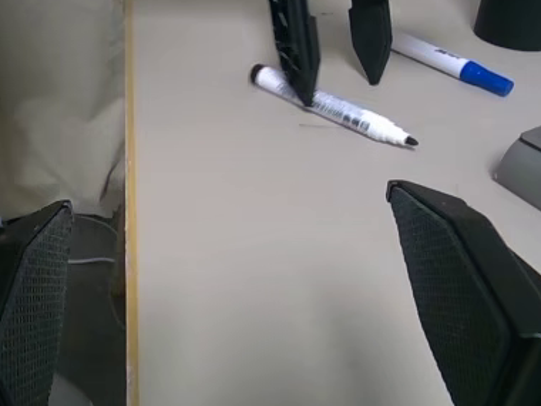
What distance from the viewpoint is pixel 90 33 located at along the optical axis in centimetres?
117.9

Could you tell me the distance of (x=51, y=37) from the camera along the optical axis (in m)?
1.165

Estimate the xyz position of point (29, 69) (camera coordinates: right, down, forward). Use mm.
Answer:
(-545, -304, 1196)

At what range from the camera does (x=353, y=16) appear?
379 millimetres

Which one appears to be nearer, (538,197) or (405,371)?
(405,371)

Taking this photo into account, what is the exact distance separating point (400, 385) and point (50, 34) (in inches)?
46.01

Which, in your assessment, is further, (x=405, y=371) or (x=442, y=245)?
(x=405, y=371)

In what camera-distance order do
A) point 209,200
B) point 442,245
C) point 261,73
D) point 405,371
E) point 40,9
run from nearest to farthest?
1. point 442,245
2. point 405,371
3. point 209,200
4. point 261,73
5. point 40,9

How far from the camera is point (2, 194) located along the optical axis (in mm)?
1312

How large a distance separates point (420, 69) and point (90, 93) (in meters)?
1.011

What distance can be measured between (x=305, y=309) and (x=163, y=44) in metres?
0.261

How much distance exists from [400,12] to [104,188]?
3.452ft

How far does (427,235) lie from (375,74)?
0.945 ft

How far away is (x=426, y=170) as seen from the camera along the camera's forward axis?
0.315 meters

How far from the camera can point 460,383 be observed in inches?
4.01

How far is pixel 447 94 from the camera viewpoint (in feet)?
1.269

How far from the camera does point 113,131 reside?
4.352 ft

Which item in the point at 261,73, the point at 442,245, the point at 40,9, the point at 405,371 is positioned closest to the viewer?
the point at 442,245

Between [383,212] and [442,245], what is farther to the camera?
[383,212]

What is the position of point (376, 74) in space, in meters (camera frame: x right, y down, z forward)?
(0.070, -0.087, 0.387)

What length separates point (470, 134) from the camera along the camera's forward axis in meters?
0.349

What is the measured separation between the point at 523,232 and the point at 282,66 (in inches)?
6.30

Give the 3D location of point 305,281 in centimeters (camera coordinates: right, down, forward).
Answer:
(1.4, 3.3, 24.4)
